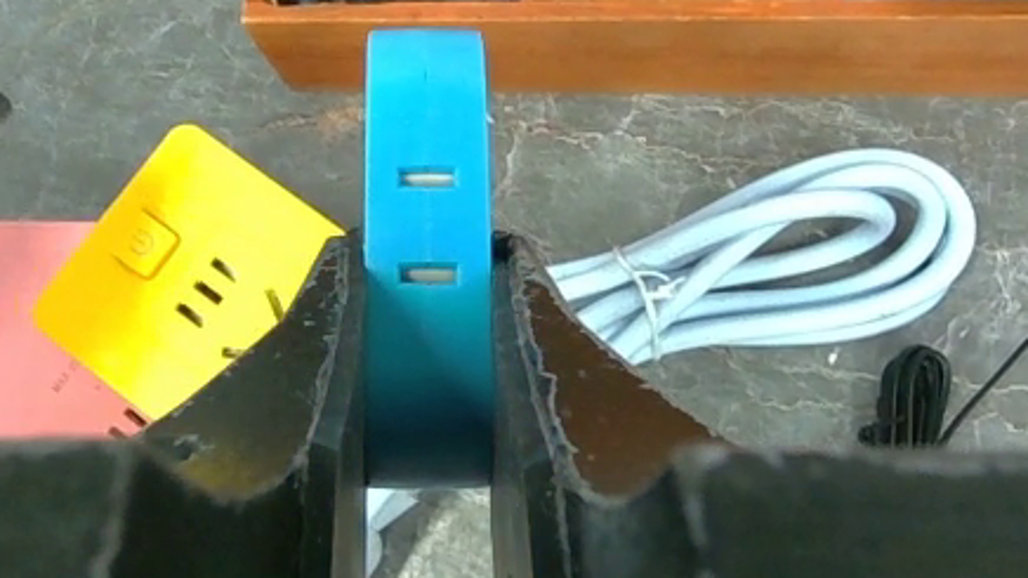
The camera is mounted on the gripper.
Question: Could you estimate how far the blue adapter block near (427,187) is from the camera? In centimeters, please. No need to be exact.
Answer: 13 cm.

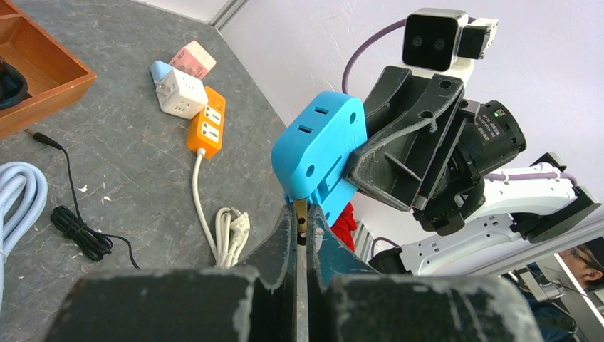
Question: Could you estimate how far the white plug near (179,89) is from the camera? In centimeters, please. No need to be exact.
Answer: 48 cm.

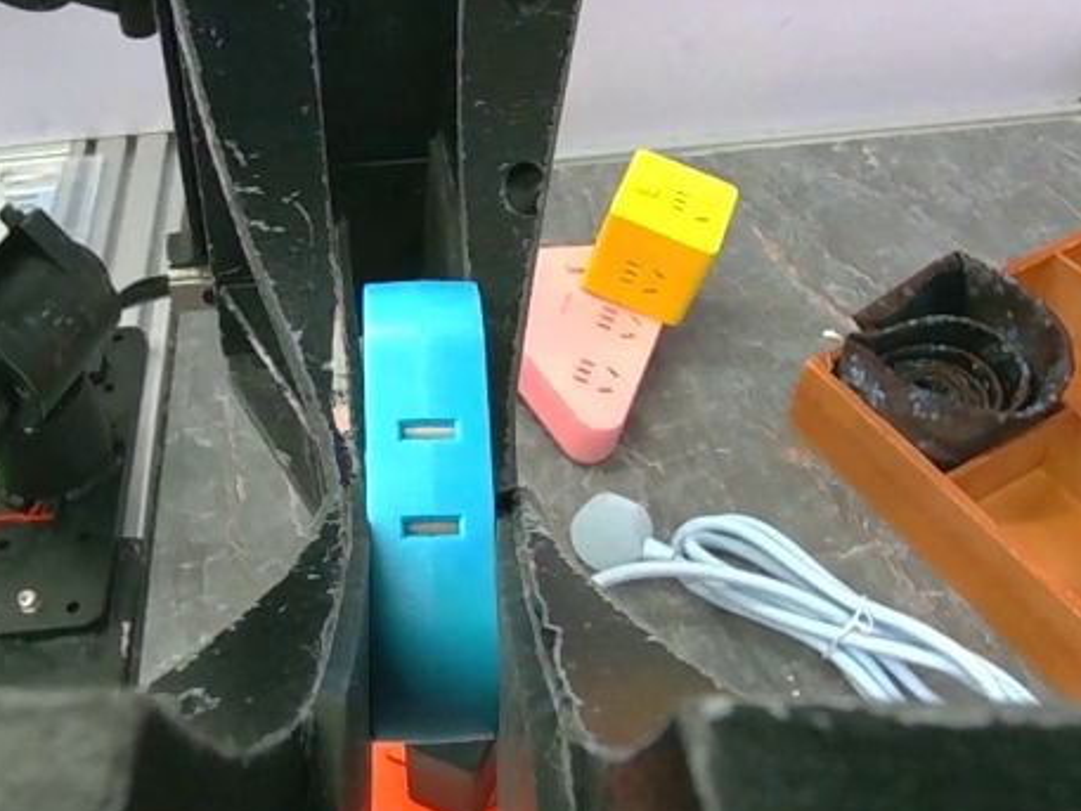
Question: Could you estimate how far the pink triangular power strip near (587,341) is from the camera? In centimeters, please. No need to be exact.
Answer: 54 cm.

